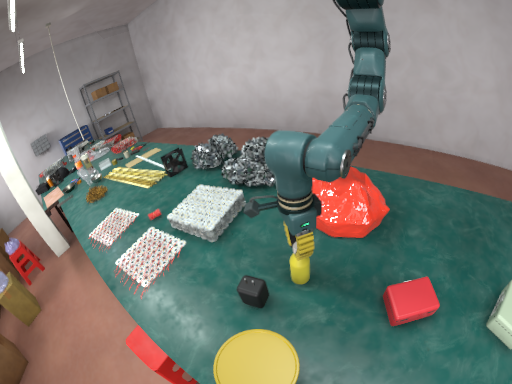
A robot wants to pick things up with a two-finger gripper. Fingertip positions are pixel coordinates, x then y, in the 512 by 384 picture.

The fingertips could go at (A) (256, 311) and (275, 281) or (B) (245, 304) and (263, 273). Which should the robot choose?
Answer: B

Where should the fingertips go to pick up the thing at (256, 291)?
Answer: [[239, 279], [269, 288]]

